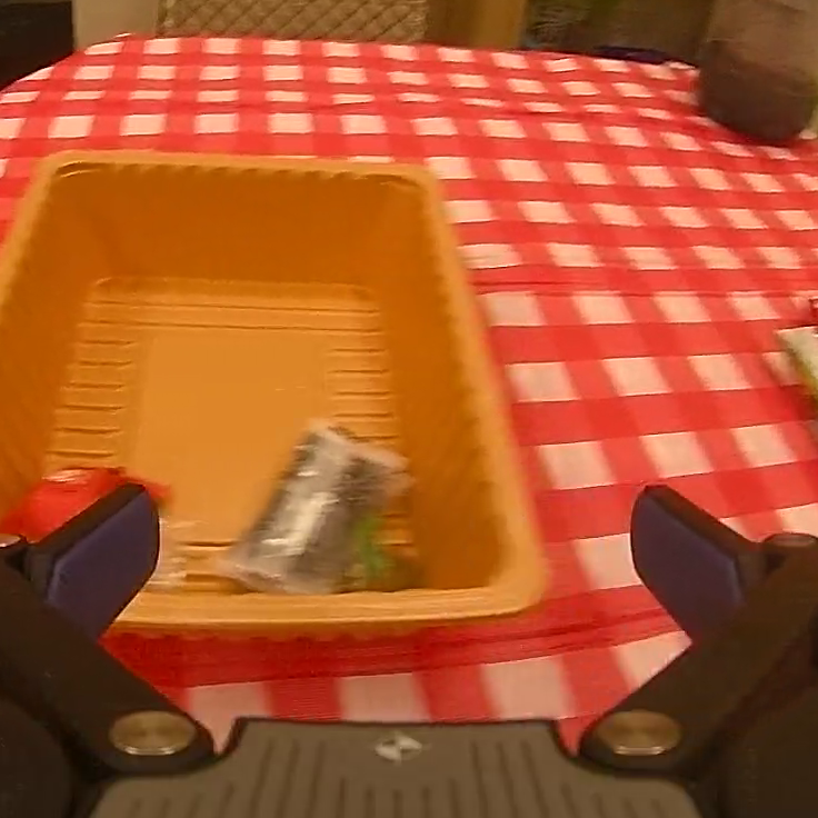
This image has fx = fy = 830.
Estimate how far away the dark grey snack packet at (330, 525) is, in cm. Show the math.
True size ≈ 4.3 cm
Edge pixels: (272, 494), (367, 546)
Size in the image = √((367 - 272)² + (546 - 494)²) = 108 px
Distance = focal length · true size / size in the image = 830 · 4.3 / 108 = 33.0 cm
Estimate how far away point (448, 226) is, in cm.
41.3
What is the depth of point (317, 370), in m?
0.412
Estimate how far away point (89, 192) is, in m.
0.424
